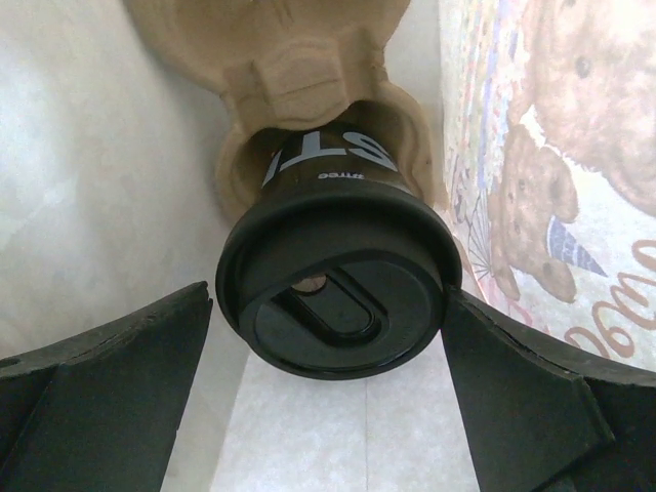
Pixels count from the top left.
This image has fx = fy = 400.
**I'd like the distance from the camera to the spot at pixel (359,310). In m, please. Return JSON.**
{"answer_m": 0.141}

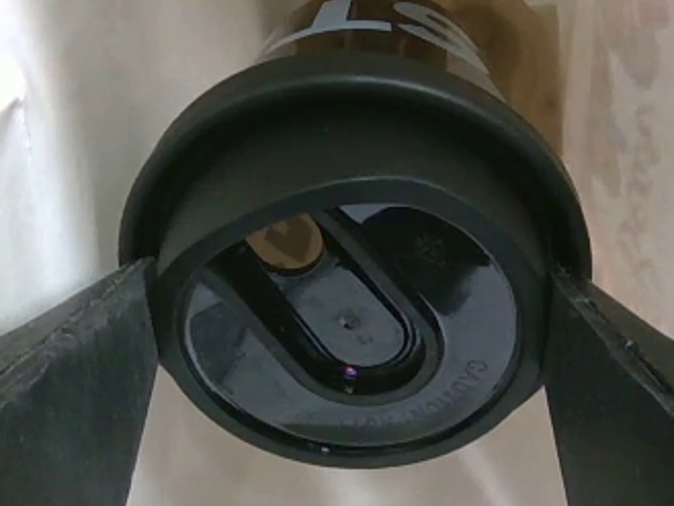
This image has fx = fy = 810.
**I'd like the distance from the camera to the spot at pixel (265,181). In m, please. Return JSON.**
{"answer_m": 0.126}

